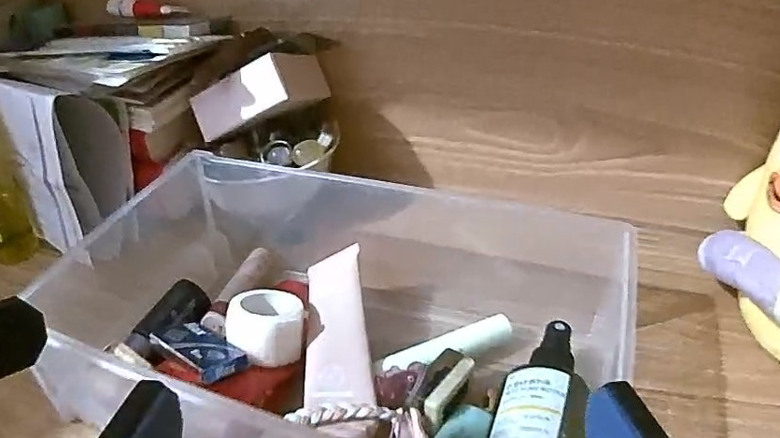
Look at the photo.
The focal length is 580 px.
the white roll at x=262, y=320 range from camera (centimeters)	26.7
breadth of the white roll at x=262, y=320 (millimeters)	38
